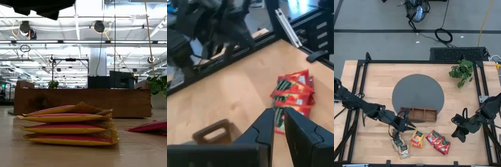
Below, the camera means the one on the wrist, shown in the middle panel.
- the sachet @ column 278, row 121 offset above or below gripper aim (wrist camera): down by 11.5 cm
- the sachet @ column 278, row 121 horizontal side vs hand: right
- the sachet @ column 278, row 121 approach depth from the jaw tips: 16.0 cm
